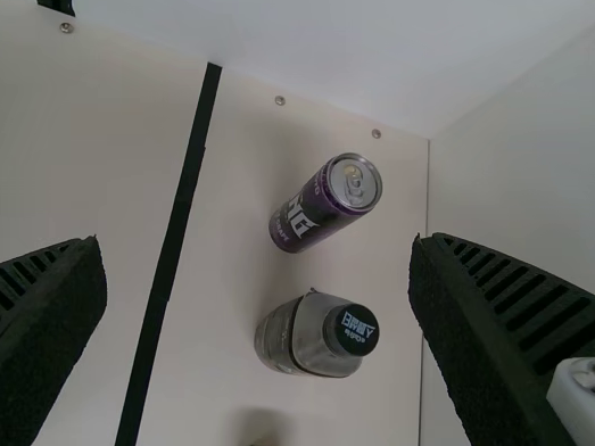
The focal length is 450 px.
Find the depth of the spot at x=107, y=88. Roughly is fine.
49 centimeters.
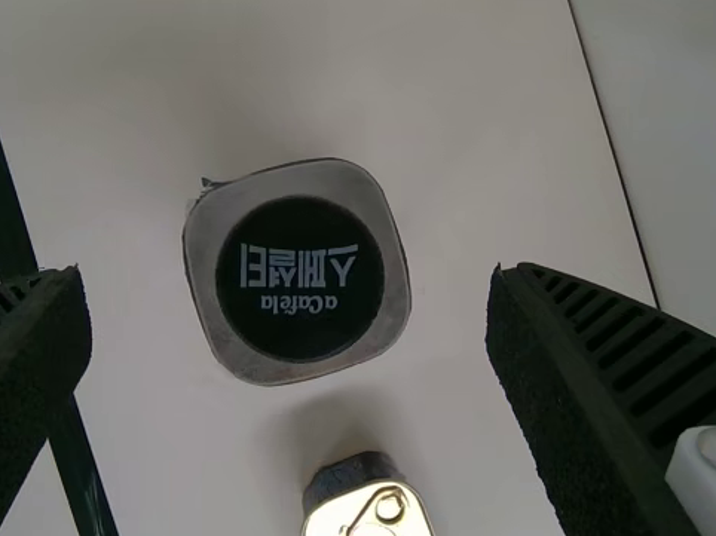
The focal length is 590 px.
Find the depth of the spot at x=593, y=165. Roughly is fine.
31 centimeters.
